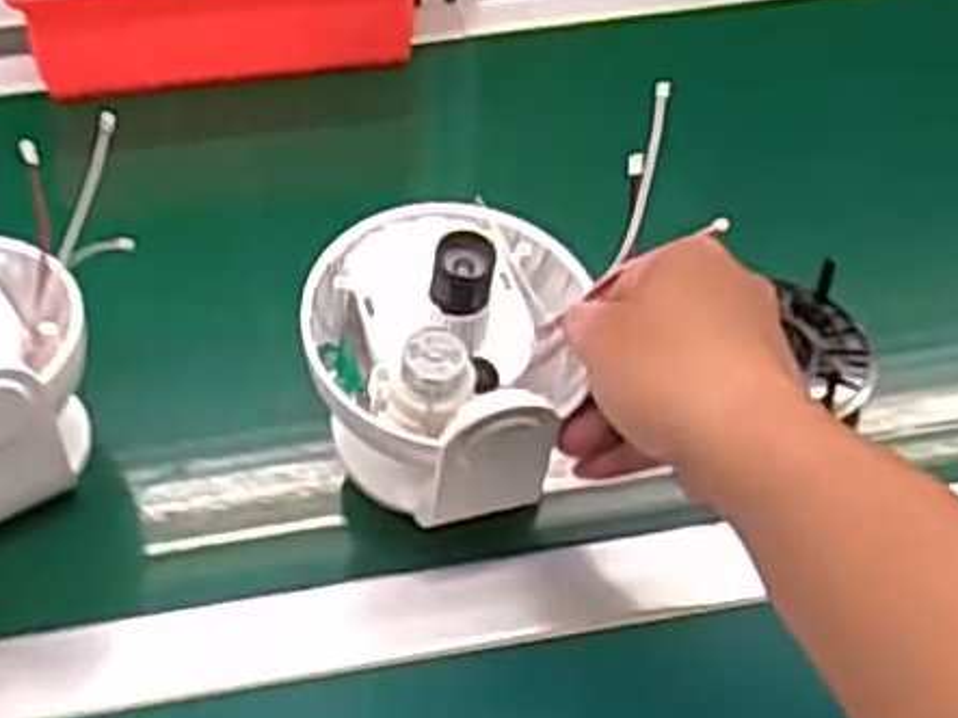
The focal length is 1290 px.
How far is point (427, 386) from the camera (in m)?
0.461
